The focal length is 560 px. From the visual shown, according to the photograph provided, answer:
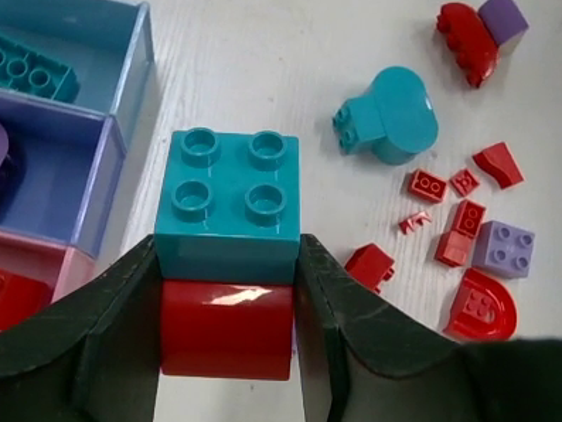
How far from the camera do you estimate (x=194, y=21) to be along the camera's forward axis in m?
0.40

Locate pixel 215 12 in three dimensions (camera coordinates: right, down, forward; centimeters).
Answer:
(-4.9, -14.8, 40.4)

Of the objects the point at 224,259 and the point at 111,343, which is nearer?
the point at 111,343

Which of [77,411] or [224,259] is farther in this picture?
[224,259]

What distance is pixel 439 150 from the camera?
1.348ft

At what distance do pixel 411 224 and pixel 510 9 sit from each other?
0.16m

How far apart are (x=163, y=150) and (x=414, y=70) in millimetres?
198

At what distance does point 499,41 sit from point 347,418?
1.262ft

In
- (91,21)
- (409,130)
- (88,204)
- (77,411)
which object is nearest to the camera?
(77,411)

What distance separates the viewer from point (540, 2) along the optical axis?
45.1 cm

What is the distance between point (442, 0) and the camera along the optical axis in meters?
0.44

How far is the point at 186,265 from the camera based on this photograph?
0.413 feet

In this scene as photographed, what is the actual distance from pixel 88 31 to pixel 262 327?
29.7 cm

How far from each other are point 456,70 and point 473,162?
7.3 cm

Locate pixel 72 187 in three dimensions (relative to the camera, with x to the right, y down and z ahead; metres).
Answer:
(-0.138, -0.016, 0.360)

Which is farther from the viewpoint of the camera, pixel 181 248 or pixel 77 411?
pixel 181 248

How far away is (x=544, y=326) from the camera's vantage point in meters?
0.40

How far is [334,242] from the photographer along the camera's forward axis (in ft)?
1.26

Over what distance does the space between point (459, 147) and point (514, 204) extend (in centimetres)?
5.7

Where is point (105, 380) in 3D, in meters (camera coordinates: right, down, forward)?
(-0.028, 0.027, 0.087)

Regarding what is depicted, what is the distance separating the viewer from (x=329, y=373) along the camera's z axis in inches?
3.21

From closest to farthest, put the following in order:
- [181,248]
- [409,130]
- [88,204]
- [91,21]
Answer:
[181,248] < [88,204] < [91,21] < [409,130]

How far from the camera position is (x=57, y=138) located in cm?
35.1
